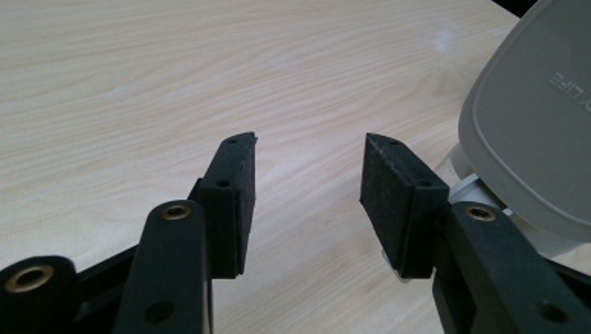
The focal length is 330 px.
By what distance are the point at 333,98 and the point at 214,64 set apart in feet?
0.37

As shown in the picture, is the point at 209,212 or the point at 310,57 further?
the point at 310,57

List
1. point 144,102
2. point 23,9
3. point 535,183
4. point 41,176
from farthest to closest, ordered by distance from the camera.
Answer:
point 23,9 → point 144,102 → point 41,176 → point 535,183

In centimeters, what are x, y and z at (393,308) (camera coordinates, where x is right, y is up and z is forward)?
(5.9, -8.6, 20.2)

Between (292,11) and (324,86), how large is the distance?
13.3 cm

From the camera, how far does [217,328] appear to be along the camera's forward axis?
175 millimetres

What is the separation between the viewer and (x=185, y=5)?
350 millimetres

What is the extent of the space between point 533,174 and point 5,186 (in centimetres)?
27.5

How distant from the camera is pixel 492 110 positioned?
0.437 feet

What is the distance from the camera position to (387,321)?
0.20m

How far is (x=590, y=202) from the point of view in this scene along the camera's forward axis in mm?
113

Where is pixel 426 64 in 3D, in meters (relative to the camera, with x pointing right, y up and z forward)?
(0.148, 0.116, 0.375)

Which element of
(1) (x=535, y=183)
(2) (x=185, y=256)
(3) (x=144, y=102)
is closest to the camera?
(2) (x=185, y=256)

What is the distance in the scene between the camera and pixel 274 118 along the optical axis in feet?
0.90

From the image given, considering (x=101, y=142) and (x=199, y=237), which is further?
(x=101, y=142)

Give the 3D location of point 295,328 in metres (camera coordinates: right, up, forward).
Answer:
(0.000, -0.089, 0.183)

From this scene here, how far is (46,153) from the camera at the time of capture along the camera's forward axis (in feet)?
0.70

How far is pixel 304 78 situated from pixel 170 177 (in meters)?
0.16

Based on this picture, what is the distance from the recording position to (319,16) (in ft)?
1.29

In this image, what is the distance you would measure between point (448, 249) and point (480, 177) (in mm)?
85

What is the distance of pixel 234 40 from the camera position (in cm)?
32.9

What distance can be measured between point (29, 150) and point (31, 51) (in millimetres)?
108

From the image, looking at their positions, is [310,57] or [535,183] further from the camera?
[310,57]
